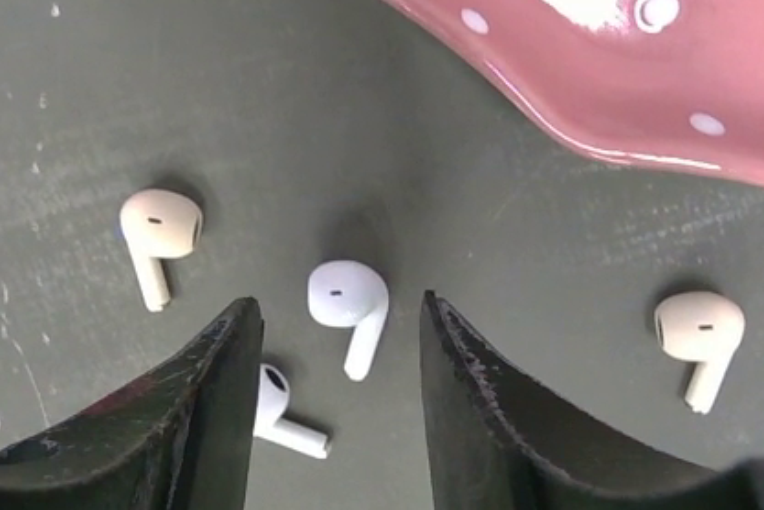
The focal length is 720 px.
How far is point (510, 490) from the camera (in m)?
0.066
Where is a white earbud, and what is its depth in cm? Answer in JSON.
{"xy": [345, 290], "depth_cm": 16.0}
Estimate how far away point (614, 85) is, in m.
0.139
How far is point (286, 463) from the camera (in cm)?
19.0
